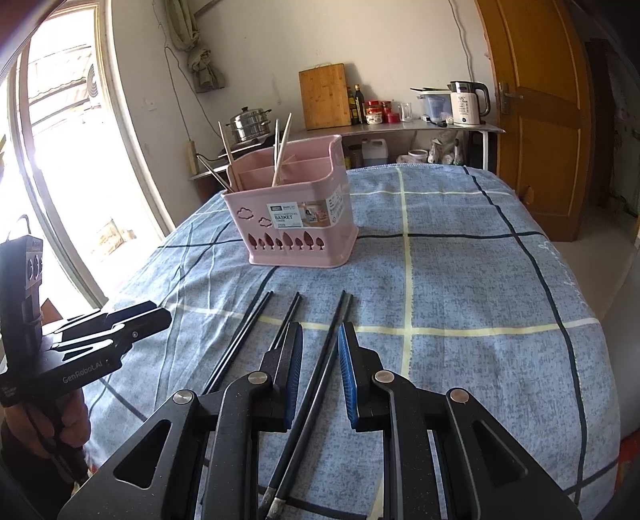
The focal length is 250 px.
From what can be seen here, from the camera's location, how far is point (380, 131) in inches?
40.78

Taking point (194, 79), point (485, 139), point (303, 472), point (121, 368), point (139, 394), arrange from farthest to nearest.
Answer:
point (194, 79)
point (485, 139)
point (121, 368)
point (139, 394)
point (303, 472)

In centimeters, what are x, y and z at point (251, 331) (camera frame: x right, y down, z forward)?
(-6.9, 6.5, 24.2)

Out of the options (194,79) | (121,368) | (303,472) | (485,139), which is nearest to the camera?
(303,472)

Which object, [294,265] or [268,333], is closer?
[268,333]

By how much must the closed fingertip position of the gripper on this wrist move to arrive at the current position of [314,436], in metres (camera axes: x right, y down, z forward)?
(-0.004, 0.083, 0.018)

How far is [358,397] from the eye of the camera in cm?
7.3

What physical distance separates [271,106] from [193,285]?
161.8cm

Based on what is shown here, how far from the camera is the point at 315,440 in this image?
0.145m

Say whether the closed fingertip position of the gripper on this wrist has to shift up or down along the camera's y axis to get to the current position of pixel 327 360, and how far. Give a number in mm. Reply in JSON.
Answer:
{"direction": "down", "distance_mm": 41}

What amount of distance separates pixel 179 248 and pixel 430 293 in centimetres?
46.5

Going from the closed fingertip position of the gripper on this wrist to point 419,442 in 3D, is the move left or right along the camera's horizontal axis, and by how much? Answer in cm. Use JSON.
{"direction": "right", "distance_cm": 2.5}

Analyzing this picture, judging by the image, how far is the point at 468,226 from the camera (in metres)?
0.297

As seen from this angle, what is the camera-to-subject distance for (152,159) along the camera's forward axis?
1093 mm

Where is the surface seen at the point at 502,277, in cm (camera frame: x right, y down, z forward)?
(19.6, 1.0, 20.9)

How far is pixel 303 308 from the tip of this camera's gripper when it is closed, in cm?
12.5

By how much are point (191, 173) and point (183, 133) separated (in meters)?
0.292

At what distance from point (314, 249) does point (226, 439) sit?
25.6 cm

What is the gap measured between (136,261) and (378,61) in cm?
300.6

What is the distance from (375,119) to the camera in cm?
123.3

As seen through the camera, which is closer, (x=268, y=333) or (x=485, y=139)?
(x=268, y=333)

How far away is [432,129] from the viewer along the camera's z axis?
92.4 centimetres

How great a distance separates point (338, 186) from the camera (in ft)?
0.878

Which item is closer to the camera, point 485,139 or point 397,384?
point 397,384

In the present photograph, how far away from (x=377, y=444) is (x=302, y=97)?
1726mm

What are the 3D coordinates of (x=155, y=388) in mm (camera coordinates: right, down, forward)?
(-174, 128, 198)

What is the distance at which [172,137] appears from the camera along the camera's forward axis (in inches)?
46.38
